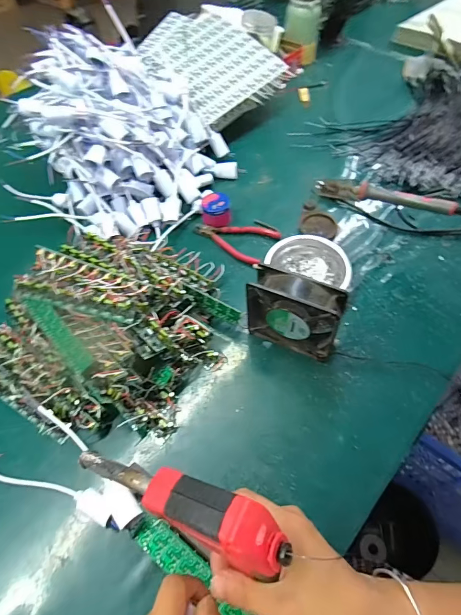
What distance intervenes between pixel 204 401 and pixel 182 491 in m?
0.252

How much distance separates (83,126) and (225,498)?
62.5cm

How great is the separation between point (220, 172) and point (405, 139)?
0.382 metres

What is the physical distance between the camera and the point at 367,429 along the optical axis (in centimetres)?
44.5

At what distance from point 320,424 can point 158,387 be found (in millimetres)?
215

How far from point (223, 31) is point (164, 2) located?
0.988 feet

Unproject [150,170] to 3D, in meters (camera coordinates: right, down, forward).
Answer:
(-0.145, -0.247, 0.652)

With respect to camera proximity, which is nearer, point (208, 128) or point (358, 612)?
point (358, 612)

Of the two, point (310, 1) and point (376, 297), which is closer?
point (376, 297)

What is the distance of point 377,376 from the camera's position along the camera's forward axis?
484 mm

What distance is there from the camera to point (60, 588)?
0.374 meters

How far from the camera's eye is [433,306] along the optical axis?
0.544m

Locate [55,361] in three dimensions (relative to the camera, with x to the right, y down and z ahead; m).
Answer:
(-0.220, 0.068, 0.454)

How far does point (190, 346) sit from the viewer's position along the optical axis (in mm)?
522

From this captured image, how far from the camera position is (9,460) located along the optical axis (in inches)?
17.82

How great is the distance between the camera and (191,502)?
0.222 m

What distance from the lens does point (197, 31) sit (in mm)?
823

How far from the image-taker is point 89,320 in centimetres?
47.3

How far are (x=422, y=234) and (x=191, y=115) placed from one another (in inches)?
19.20

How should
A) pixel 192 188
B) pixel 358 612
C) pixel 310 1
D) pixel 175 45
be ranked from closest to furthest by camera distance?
1. pixel 358 612
2. pixel 192 188
3. pixel 175 45
4. pixel 310 1

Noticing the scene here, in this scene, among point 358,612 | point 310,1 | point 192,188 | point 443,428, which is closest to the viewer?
point 358,612

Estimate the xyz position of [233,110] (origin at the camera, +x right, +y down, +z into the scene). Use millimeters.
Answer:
(7, -426, 781)

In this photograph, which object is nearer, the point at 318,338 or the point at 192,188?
the point at 318,338
